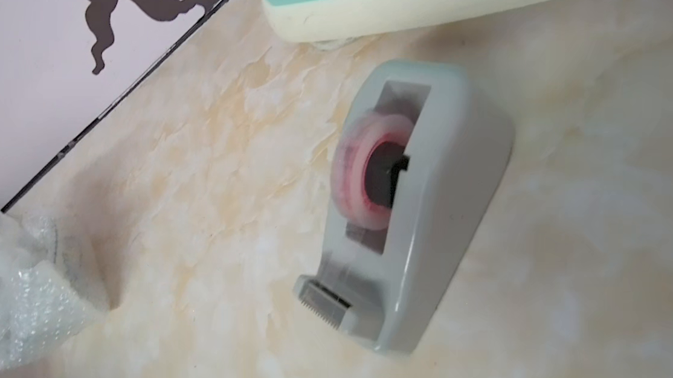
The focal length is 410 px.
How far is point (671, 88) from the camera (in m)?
0.150
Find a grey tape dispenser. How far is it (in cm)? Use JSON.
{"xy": [376, 287], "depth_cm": 17.7}
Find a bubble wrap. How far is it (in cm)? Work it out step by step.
Location: (33, 265)
Edge pixels: (21, 224), (46, 353)
Size in the image = sqrt((46 - 21)^2 + (353 - 224)^2) = 131 px
True size: about 11.1 cm
Distance = focal length * true size / size in the image = 410 * 11.1 / 131 = 34.7 cm
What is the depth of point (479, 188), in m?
0.174
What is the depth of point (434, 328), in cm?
18.7
